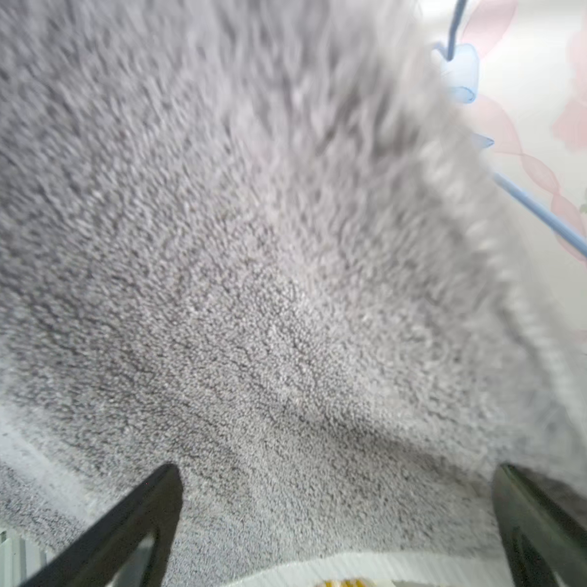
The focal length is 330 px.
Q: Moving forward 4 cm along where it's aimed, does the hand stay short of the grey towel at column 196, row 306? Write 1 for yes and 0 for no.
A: 0
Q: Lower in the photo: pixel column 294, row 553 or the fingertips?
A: Pixel column 294, row 553.
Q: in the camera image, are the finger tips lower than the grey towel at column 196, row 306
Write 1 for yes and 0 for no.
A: 1.
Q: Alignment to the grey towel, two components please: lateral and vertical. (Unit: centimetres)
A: Left by 4.3 cm and up by 4.2 cm.
